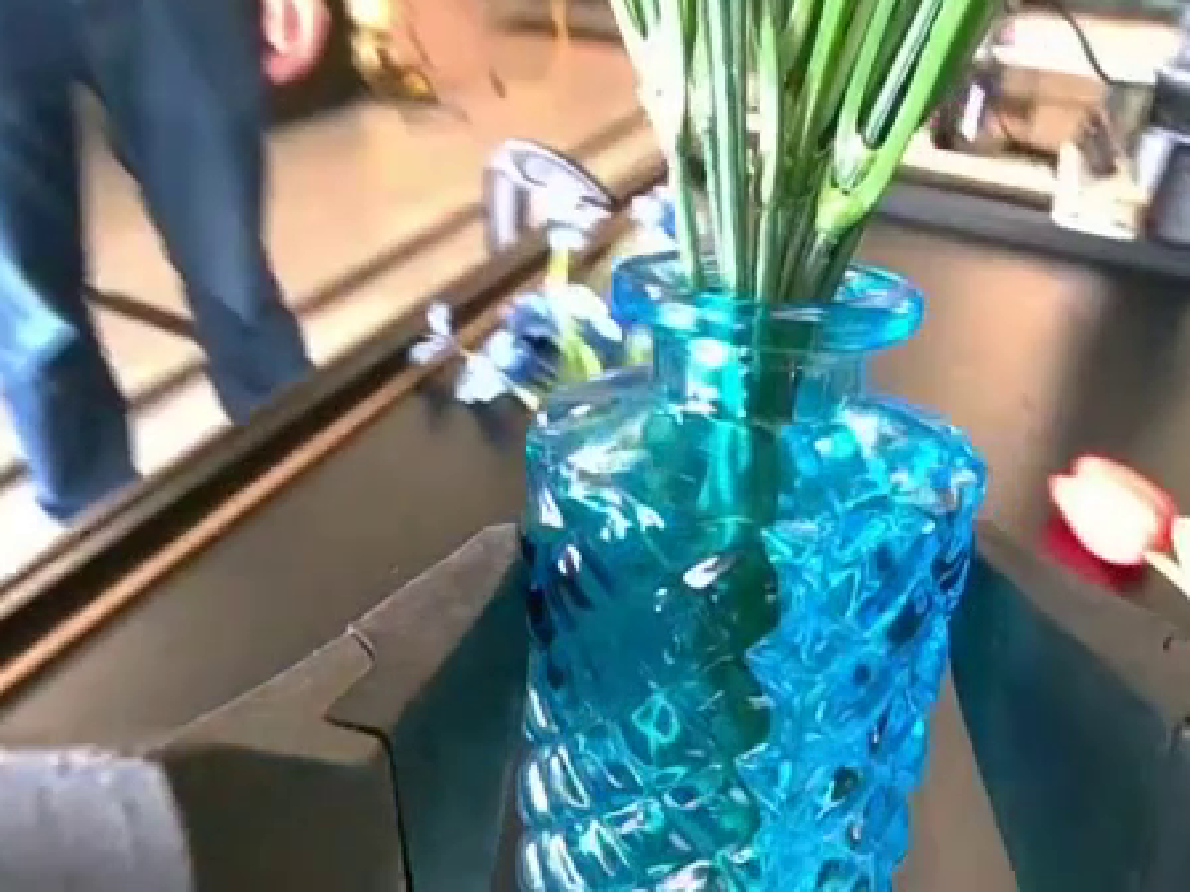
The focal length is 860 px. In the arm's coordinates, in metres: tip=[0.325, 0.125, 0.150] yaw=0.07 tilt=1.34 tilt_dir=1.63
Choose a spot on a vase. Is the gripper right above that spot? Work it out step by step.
Vase: at (731, 654)
Where the gripper would land: (739, 572)
Offset right in the picture ≈ -0.003 m
Offset up in the picture ≈ -0.024 m
Picture right, in the arm's axes = (cos(yaw), sin(yaw)) = (cos(0.07), sin(0.07)) = (0.998, 0.070)
Picture up, in the arm's axes = (-sin(yaw), cos(yaw)) = (-0.070, 0.998)
Move = offset right × picture right + offset up × picture up = -0.003 × (0.998, 0.070) + (-0.024) × (-0.070, 0.998) = (-0.001, -0.024) m
Target = tip + move = (0.325, 0.125) + (-0.001, -0.024) = (0.324, 0.101) m
Length of the move = √((-0.001)² + (-0.024)²) = 0.024 m
Lined up (within 0.02 m)? 0.024 ≥ 0.02, so no
